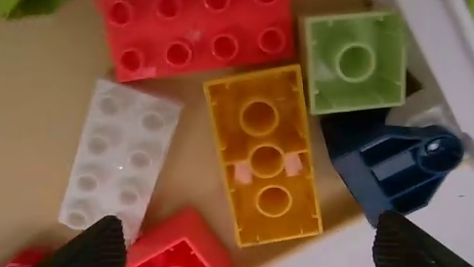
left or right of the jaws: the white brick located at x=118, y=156 Left
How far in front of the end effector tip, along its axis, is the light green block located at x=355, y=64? 1.9 in
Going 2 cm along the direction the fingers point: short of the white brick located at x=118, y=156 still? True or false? True
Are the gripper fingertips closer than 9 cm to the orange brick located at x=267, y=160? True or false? True
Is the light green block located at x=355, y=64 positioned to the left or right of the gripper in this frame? Right
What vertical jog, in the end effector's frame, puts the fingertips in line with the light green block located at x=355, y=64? Up 1.0 in
